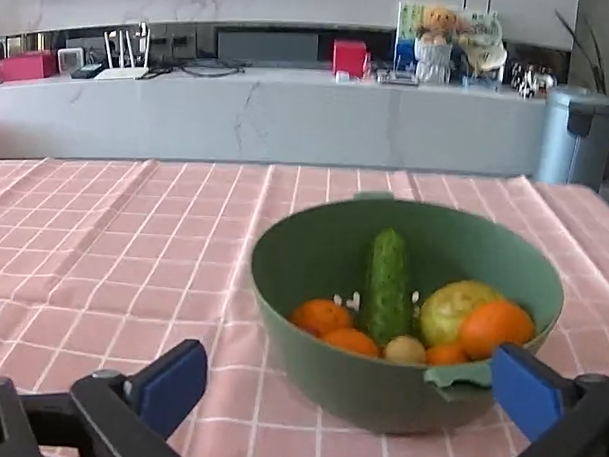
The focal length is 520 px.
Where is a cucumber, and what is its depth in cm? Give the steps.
Pixel: (389, 295)
Opposite edges: (365, 286), (410, 286)
Apparent size = 410 - 365 = 45 px
True size ≈ 3.1 cm
Distance = focal length × true size / apparent size = 520 × 3.1 / 45 = 35.8 cm
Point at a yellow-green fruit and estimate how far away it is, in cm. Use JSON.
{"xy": [453, 312], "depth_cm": 31.3}
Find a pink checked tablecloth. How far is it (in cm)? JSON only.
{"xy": [83, 243], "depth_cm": 45.7}
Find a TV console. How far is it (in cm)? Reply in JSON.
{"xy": [194, 118], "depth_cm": 175.7}
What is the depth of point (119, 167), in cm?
64.4
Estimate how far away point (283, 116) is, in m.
1.77
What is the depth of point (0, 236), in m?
0.46
